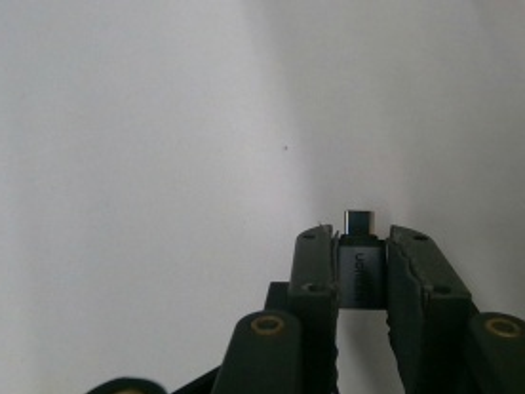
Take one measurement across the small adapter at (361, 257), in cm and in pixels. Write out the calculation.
True size ≈ 2.2 cm
Edge pixels: (361, 212), (361, 307)
Apparent size = 307 - 212 = 95 px
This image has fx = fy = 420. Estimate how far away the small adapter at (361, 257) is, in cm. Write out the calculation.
Depth = focal length · true size / apparent size = 420 · 2.2 / 95 = 9.7 cm
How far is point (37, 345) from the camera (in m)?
0.133
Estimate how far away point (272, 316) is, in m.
0.071
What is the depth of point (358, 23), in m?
0.147
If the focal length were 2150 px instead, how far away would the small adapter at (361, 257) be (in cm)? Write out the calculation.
Depth = focal length · true size / apparent size = 2150 · 2.2 / 95 = 49.8 cm
